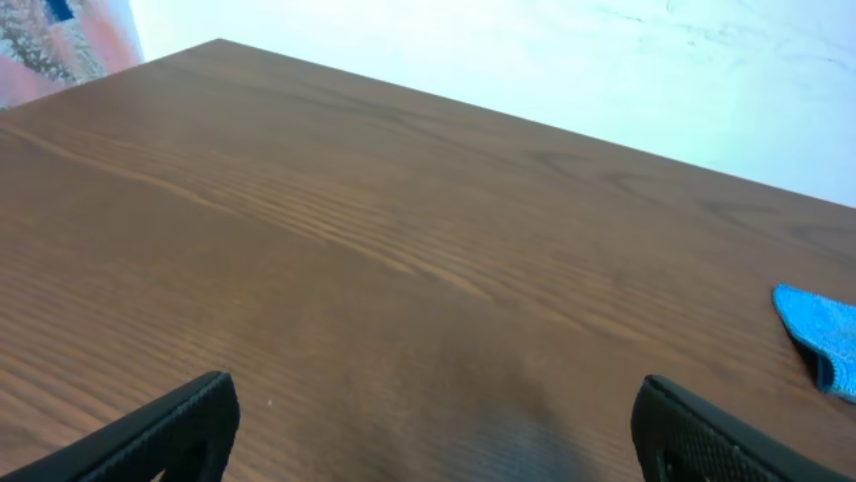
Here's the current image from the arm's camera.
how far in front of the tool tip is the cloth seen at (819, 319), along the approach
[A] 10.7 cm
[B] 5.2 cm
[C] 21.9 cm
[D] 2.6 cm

[C]

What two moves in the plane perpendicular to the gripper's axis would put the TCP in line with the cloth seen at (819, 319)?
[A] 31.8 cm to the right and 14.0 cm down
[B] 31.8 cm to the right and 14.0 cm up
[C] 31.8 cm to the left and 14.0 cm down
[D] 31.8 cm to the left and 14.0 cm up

[A]

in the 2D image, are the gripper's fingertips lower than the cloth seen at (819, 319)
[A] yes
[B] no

[A]

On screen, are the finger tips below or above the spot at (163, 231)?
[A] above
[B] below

[B]

